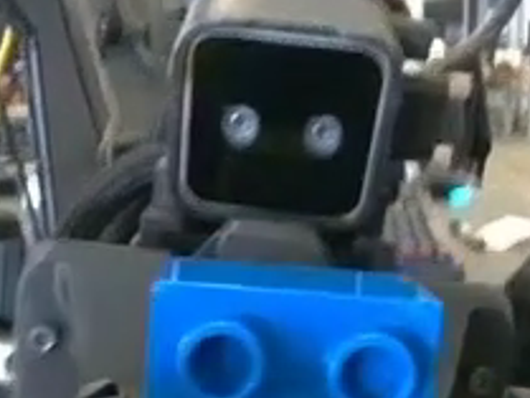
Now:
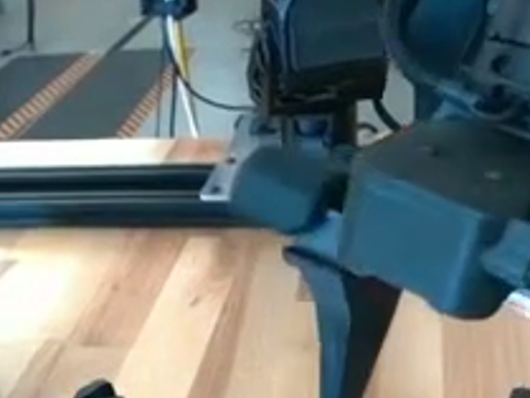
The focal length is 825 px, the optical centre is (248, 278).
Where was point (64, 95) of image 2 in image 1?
out of view
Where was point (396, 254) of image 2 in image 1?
moved
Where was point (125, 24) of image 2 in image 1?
out of view
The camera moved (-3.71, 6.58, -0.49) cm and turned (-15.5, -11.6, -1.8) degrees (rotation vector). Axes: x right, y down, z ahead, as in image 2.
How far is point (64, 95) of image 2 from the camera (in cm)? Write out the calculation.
Match in image 1: out of view, so can't triangulate
Estimated depth ≈ 347.1 cm
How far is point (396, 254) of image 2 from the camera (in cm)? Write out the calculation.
Match in image 1: it moved, so can't triangulate
Estimated depth ≈ 21.7 cm
